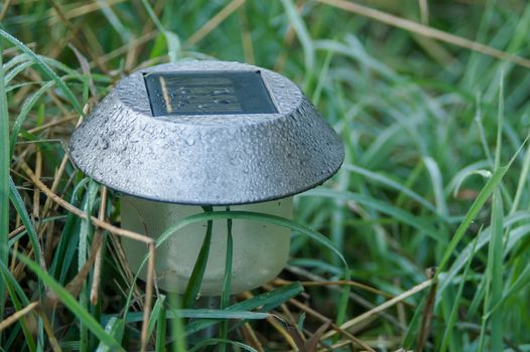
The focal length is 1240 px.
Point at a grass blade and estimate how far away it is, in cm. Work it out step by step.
Pixel: (199, 268)
Endpoints: (187, 307), (211, 208)
Span in the image = √((211 − 187)² + (307 − 208)²) = 102 px
True span ≈ 4.4 cm
Depth = focal length × true span / span in the image = 1240 × 4.4 / 102 = 53.5 cm
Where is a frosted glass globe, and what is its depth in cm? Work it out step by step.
Pixel: (187, 242)
Endpoints: (123, 238), (288, 252)
Span in the image = √((288 − 123)² + (252 − 238)²) = 166 px
True span ≈ 7.4 cm
Depth = focal length × true span / span in the image = 1240 × 7.4 / 166 = 55.3 cm
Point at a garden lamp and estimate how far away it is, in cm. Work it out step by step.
Pixel: (207, 163)
Endpoints: (72, 137), (319, 183)
Span in the image = √((319 − 72)² + (183 − 137)²) = 251 px
True span ≈ 10.7 cm
Depth = focal length × true span / span in the image = 1240 × 10.7 / 251 = 52.9 cm
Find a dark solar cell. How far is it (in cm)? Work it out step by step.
Pixel: (208, 94)
Endpoints: (147, 92), (269, 96)
Span in the image = √((269 − 147)² + (96 − 92)²) = 122 px
True span ≈ 5.4 cm
Depth = focal length × true span / span in the image = 1240 × 5.4 / 122 = 54.9 cm
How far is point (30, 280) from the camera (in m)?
0.615
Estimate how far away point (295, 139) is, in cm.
52.7
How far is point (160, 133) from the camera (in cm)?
51.0
